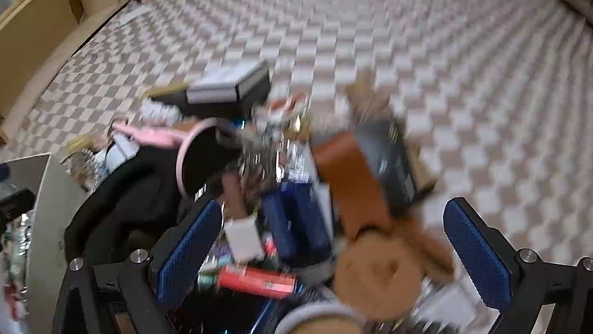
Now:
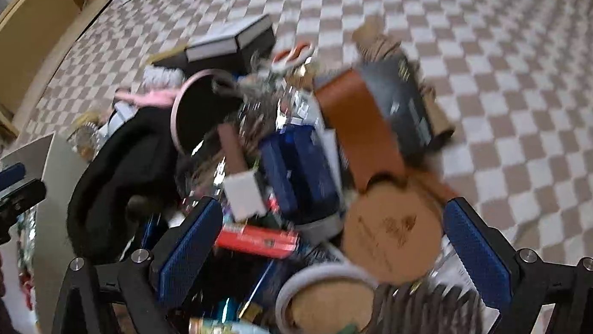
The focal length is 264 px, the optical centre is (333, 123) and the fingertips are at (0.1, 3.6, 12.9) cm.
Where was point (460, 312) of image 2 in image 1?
out of view
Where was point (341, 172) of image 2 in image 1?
[333, 222]
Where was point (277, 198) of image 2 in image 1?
[276, 244]
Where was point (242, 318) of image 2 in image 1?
out of view
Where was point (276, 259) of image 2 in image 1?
[274, 299]
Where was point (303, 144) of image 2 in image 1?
[303, 201]
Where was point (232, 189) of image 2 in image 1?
[233, 234]
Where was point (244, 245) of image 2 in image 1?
[245, 285]
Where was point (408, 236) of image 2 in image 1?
[392, 279]
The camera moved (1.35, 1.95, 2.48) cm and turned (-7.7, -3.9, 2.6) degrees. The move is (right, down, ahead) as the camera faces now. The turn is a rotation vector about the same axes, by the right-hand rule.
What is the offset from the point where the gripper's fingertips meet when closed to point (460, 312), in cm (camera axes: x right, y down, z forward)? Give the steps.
In image 1: out of view, so can't triangulate
Estimated depth ~ 14.9 cm
Right of the camera ~ 9.9 cm
Down from the camera ~ 14.7 cm
Offset = (right, down, depth) - fingertips = (9.9, 14.7, 14.9) - (0.1, 3.6, 12.9) = (9.8, 11.1, 2.0) cm
Between the fingers? no
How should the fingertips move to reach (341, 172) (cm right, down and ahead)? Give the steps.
In image 1: (333, 222)
Lens distortion: small
Without the rotation = (333, 222) rotated by (7.7, 3.9, -2.6) degrees = (354, 183)
Disparity in x = 354 - 341 = 13 px
Pixels from centre = 354 - 333 = 21 px
Depth = (focal length * move right - pixels from centre * move ahead) / disparity = (264 * 1.35 - 21 * 2.48) / 13 = (356.4 - 52.08) / 13 = 304.32 / 13 = 23.4 cm
Right of the camera = (x - centre x) * depth / focal length = (341 - 333) * 23.4 / 264 = 0.7 cm
Down from the camera = (y - centre y) * depth / focal length = (172 - 123) * 23.4 / 264 = 4.3 cm
Offset = (right, down, depth) - fingertips = (0.7, 4.3, 23.4) - (0.1, 3.6, 12.9) = (0.6, 0.7, 10.5) cm
Between the fingers? no
